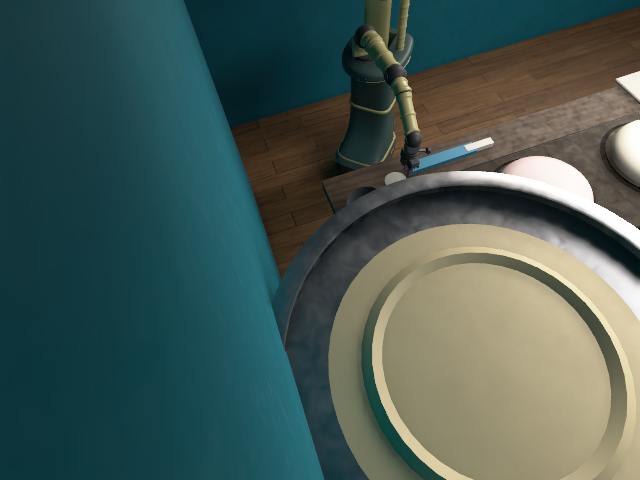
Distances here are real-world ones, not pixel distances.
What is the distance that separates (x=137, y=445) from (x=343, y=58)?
232.3cm

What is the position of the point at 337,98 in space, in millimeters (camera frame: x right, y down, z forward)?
(153, -1241, 3503)

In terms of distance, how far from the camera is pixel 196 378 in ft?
0.64

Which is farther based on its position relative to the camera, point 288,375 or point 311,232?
point 311,232

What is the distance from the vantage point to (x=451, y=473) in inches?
28.91

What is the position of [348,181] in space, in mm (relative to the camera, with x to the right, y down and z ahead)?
(145, -297, 2030)

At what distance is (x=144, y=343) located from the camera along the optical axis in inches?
5.86

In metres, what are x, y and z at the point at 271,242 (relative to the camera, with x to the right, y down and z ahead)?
(-0.344, 0.018, 2.836)

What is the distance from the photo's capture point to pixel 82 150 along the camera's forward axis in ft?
0.50

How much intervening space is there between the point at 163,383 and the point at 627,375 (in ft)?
3.11

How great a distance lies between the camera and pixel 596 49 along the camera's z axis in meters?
3.58

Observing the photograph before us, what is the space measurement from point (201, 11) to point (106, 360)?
295.7 cm

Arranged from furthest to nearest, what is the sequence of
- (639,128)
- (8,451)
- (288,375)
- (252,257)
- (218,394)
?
(639,128) → (252,257) → (288,375) → (218,394) → (8,451)

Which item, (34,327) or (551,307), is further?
(551,307)

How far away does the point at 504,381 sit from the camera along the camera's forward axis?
80.6 centimetres

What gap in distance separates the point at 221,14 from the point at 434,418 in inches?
107.77

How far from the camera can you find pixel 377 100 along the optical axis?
2472mm

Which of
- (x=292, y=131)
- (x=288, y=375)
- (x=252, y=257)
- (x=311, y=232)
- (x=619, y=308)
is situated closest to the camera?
(x=288, y=375)

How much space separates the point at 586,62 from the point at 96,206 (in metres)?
4.42

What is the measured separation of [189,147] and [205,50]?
107.32 inches

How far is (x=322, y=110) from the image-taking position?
3444 millimetres

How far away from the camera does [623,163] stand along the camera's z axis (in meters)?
1.75

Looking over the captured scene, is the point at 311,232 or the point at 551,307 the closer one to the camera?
the point at 551,307
